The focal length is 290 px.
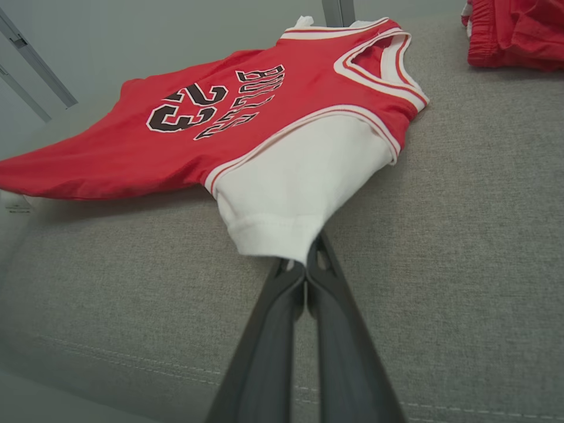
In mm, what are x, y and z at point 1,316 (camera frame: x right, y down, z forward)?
(-265, 99, 271)

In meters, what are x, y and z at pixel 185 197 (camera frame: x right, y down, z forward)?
(-0.084, -0.012, 0.255)

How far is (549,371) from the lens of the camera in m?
0.12

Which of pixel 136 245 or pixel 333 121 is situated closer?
pixel 333 121

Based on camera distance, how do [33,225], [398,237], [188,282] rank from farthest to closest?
1. [33,225]
2. [188,282]
3. [398,237]

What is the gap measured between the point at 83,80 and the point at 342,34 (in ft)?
3.22

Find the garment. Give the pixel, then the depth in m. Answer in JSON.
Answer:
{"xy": [183, 135], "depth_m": 0.293}

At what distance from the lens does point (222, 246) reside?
0.21m

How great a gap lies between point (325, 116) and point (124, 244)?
0.20 metres

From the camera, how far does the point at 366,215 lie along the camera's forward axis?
0.615 ft

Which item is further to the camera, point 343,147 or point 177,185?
point 177,185

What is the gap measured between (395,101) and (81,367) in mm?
313

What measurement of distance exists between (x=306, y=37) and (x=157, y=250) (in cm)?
31.6

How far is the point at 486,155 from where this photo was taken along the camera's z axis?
0.18 metres

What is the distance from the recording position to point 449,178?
7.20 inches

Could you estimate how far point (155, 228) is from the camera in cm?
24.7

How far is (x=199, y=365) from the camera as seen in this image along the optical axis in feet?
0.60

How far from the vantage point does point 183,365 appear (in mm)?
186
